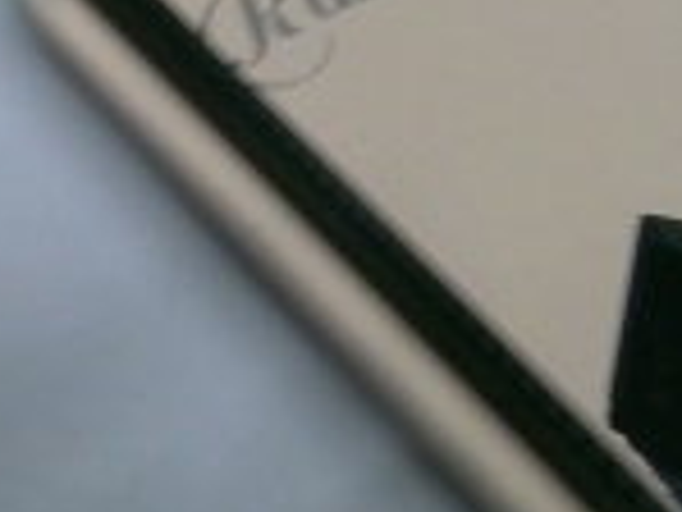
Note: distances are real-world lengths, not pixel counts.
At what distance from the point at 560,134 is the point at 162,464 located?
11.3cm

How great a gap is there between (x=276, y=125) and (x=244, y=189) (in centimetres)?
1.8

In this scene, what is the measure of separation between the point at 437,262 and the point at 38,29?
0.325 ft

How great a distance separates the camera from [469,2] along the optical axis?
0.787 ft

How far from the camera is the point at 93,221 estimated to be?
18.2 centimetres

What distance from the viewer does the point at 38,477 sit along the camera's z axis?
5.99 inches

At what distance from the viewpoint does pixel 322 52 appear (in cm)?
21.9

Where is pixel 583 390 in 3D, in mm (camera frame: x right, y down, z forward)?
(41, 23, 184)

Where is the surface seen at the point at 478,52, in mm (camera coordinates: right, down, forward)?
(30, -46, 230)

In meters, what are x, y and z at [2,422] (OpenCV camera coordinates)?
(-0.055, 0.027, 0.156)

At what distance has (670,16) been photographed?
0.827 feet

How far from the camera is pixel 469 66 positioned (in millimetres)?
226

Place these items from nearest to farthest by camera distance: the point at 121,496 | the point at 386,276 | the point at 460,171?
the point at 121,496
the point at 386,276
the point at 460,171

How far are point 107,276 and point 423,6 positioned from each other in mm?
105

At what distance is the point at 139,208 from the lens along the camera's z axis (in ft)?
0.612

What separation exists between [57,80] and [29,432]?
79 mm

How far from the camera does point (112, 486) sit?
0.155m

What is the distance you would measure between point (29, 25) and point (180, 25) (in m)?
0.033

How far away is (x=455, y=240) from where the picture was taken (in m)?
0.197

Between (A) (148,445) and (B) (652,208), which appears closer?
(A) (148,445)

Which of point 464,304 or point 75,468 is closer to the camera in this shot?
point 75,468

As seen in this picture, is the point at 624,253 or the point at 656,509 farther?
the point at 624,253

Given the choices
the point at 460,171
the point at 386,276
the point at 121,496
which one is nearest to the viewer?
the point at 121,496
